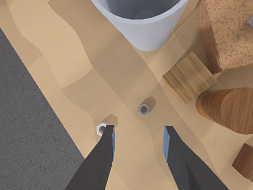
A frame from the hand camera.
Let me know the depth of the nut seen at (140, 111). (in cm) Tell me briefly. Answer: Depth: 20.1 centimeters.
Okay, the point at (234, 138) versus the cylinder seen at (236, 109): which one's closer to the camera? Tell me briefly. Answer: The cylinder seen at (236, 109), by the look of it.
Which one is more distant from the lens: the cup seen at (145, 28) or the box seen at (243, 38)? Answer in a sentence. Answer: That would be the box.
